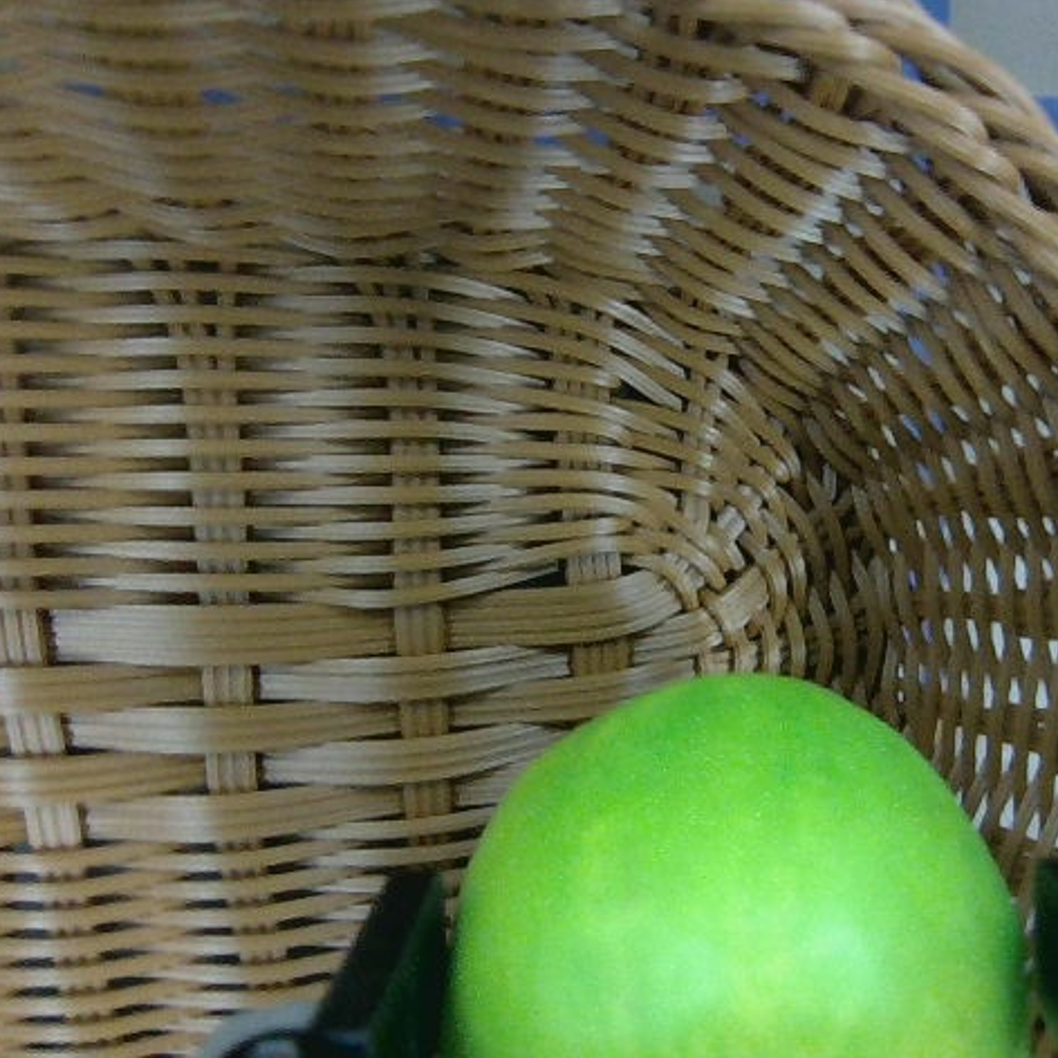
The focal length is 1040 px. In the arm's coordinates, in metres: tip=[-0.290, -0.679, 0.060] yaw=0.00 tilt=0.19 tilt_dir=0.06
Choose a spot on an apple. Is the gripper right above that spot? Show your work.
Apple: pixel (729, 873)
Where the gripper would land: (733, 895)
Error right in the picture ≈ -0.007 m
Error up in the picture ≈ 0.014 m
Picture right, in the arm's axes = (cos(yaw), sin(yaw)) = (cos(0.00), sin(0.00)) = (1.000, 0.000)
Picture up, in the arm's axes = (-sin(yaw), cos(yaw)) = (0.000, 1.000)
Move = error right × picture right + error up × picture up = -0.007 × (1.000, 0.000) + 0.014 × (0.000, 1.000) = (-0.007, 0.014) m
New position = tip + move = (-0.290, -0.679) + (-0.007, 0.014) = (-0.297, -0.665) m
Distance to move = √((-0.007)² + 0.014²) = 0.016 m
Lined up (within 0.02 m)? 0.016 < 0.02, so yes
